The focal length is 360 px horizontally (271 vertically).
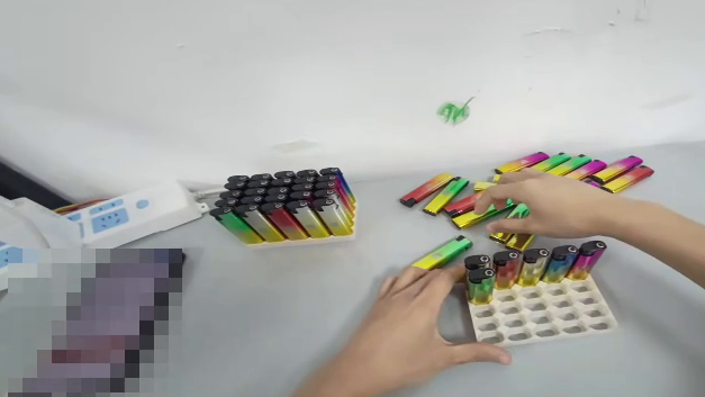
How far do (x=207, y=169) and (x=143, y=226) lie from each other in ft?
0.358

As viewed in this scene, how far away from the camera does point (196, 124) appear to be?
488mm

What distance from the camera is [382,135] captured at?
43.7 centimetres

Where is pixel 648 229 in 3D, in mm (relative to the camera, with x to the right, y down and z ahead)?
(210, 29, 210)

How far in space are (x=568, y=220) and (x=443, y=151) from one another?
0.722 feet

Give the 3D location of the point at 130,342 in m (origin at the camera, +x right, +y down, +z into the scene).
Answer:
(-0.199, 0.181, 0.408)

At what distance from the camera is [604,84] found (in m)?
0.342

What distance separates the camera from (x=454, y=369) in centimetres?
24.7

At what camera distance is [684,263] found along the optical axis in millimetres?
192

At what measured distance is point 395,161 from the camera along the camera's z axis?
0.451 m

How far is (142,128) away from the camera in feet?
1.686

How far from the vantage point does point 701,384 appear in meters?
0.201

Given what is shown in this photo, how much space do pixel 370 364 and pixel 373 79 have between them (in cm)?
35.5

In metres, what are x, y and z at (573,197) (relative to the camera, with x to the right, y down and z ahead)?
(0.176, -0.001, 0.252)

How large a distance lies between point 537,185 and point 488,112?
16.3 centimetres

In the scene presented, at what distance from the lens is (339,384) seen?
9.85 inches
